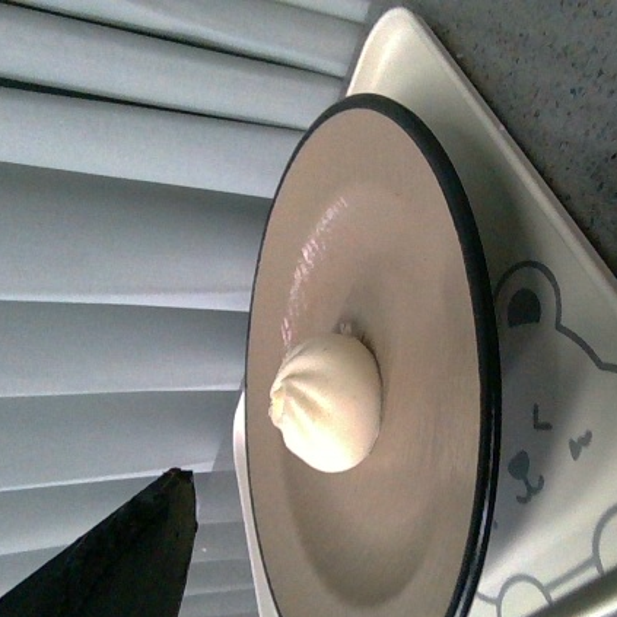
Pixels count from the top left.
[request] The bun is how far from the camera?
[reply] 8.6 inches
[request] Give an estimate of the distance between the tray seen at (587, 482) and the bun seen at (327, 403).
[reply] 3.8 inches
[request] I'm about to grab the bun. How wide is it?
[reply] 1.8 inches
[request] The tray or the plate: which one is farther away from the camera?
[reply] the plate
